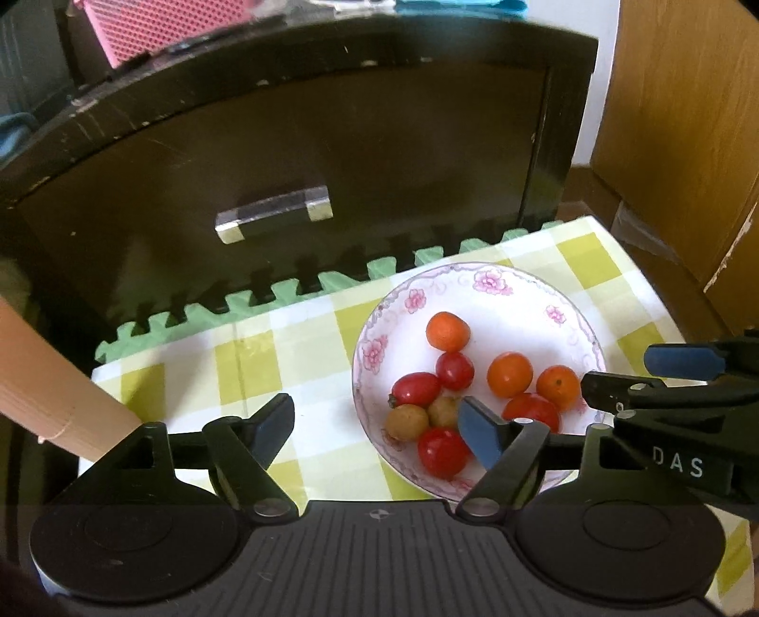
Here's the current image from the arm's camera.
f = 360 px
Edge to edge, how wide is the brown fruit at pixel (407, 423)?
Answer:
2.8 cm
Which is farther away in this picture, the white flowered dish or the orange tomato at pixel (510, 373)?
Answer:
The white flowered dish
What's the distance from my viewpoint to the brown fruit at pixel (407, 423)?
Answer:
21.5 cm
